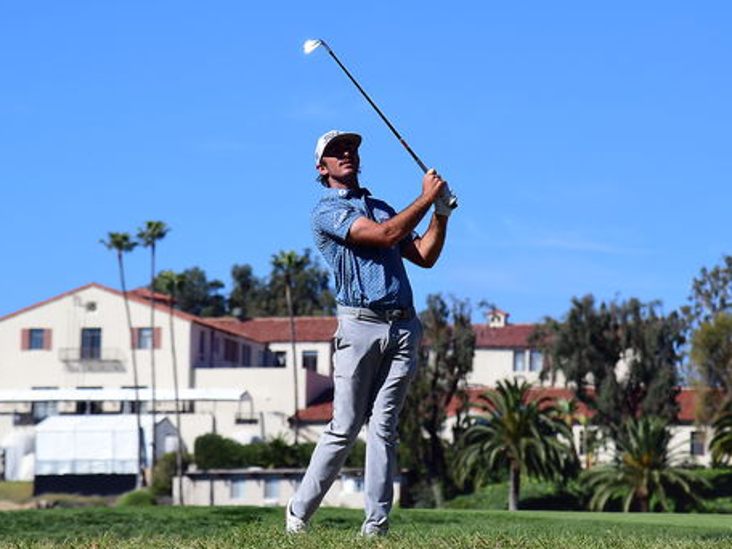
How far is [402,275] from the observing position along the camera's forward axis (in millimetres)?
9295

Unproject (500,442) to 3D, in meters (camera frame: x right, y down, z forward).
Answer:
(6.78, 8.49, 74.22)

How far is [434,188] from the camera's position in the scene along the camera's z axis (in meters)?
9.05

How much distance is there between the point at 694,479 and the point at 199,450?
25.7 meters

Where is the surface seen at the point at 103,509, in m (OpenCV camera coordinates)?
(-3.62, 3.24, 20.27)

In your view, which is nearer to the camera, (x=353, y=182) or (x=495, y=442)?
(x=353, y=182)

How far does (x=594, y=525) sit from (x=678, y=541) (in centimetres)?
896

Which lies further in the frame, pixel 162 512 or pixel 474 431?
pixel 474 431

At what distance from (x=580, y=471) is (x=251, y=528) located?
226ft

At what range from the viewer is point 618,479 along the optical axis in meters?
70.5

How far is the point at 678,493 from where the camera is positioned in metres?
71.4

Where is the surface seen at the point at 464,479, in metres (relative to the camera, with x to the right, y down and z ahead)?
(5.14, 10.65, 76.35)

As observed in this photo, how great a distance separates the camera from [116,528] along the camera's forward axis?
1538 centimetres

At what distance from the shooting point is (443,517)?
19.0 m

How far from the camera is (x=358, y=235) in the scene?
29.7 feet

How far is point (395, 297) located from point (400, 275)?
0.18m

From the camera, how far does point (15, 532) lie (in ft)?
51.4

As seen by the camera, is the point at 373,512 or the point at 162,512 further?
the point at 162,512

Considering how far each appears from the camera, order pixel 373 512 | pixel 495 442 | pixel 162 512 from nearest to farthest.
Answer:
pixel 373 512, pixel 162 512, pixel 495 442

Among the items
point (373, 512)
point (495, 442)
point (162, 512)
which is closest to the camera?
point (373, 512)

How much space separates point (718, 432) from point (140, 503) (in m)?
31.0

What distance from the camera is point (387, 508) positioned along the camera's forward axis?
9.20 m

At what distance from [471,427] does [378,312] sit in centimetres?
6907
